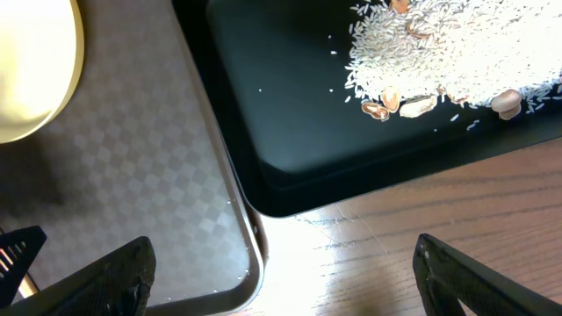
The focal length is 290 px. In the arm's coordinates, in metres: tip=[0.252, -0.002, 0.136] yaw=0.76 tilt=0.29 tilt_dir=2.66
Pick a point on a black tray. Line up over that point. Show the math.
Black tray: pixel (317, 154)
Going straight down, the gripper lands at: (296, 172)
Error right in the image ≈ 0.017 m
Error up in the image ≈ 0.015 m
Image right, in the arm's axes = (cos(yaw), sin(yaw)) = (cos(0.76), sin(0.76)) = (0.725, 0.689)
Image up, in the arm's axes = (-sin(yaw), cos(yaw)) = (-0.689, 0.725)
Move = error right · image right + error up · image up = 0.017 · (0.725, 0.689) + 0.015 · (-0.689, 0.725) = (0.002, 0.023) m
Target = tip + move = (0.252, -0.002) + (0.002, 0.023) = (0.254, 0.021) m
Length of the move = √(0.002² + 0.023²) = 0.023 m
Lined up before the move (within 0.02 m)? 0.023 ≥ 0.02, so no
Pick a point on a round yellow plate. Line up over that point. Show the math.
Round yellow plate: pixel (41, 32)
Going straight down, the gripper lands at: (296, 172)
Error right in the image ≈ -0.216 m
Error up in the image ≈ 0.115 m
Image right, in the arm's axes = (cos(yaw), sin(yaw)) = (cos(0.76), sin(0.76)) = (0.725, 0.689)
Image up, in the arm's axes = (-sin(yaw), cos(yaw)) = (-0.689, 0.725)
Move = error right · image right + error up · image up = -0.216 · (0.725, 0.689) + 0.115 · (-0.689, 0.725) = (-0.236, -0.065) m
Target = tip + move = (0.252, -0.002) + (-0.236, -0.065) = (0.016, -0.067) m
Length of the move = √((-0.236)² + (-0.065)²) = 0.245 m
Lined up before the move (within 0.02 m)? 0.245 ≥ 0.02, so no
